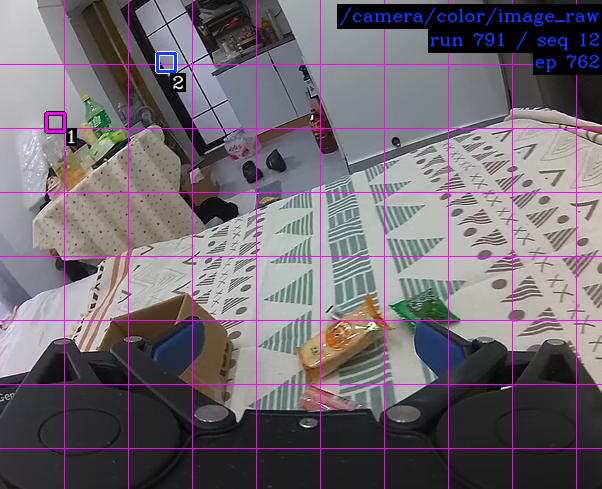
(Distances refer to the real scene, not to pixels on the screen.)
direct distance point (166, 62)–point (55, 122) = 175.7 centimetres
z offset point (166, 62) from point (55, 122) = 134.3 centimetres
